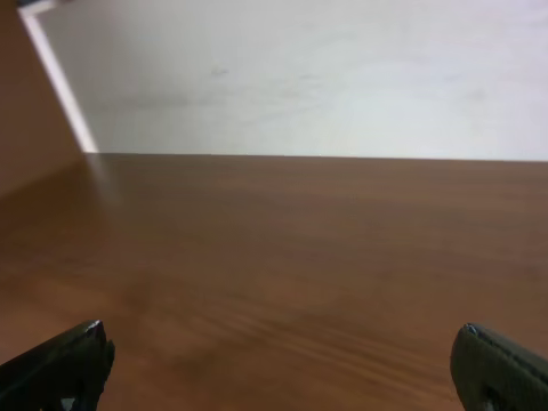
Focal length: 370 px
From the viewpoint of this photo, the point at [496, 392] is 3.1 in away.
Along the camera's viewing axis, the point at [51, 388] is 2.9 in out.
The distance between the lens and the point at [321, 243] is 17.7 in.
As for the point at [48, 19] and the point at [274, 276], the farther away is the point at [48, 19].
